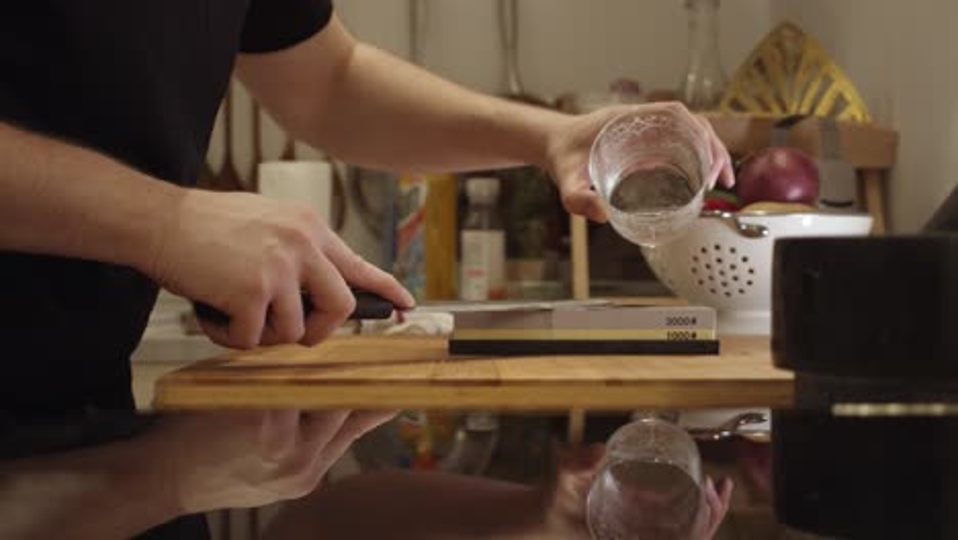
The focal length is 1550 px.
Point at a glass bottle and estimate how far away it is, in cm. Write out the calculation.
Pixel: (484, 244)
Endpoints: (482, 299), (484, 178)
Apparent span = √((484 − 482)² + (299 − 178)²) = 121 px
Real span ≈ 14.9 cm
Depth = focal length × real span ÷ apparent span = 1550 × 14.9 ÷ 121 = 190.9 cm
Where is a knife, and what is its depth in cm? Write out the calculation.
Pixel: (385, 309)
Endpoints: (197, 309), (611, 301)
Apparent span = √((611 − 197)² + (309 − 301)²) = 414 px
Real span ≈ 26.6 cm
Depth = focal length × real span ÷ apparent span = 1550 × 26.6 ÷ 414 = 99.6 cm
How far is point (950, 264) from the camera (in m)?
0.750
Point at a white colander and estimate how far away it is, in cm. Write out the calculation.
Pixel: (739, 262)
Endpoints: (666, 285), (871, 217)
Apparent span = √((871 − 666)² + (285 − 217)²) = 216 px
Real span ≈ 17.7 cm
Depth = focal length × real span ÷ apparent span = 1550 × 17.7 ÷ 216 = 127.0 cm
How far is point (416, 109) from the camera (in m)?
1.346
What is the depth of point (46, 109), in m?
1.031
